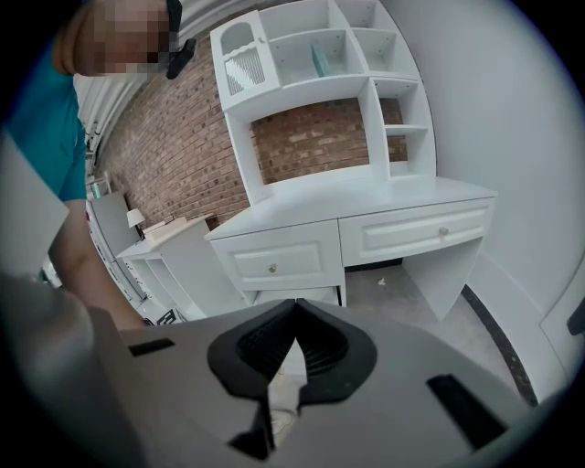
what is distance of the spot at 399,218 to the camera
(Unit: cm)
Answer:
30.0
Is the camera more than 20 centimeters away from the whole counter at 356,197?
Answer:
Yep
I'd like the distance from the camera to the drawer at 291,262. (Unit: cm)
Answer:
39.8
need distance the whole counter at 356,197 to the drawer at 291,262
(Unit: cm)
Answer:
27.9
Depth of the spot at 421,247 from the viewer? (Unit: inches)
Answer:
12.8
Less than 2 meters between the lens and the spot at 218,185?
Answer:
Yep
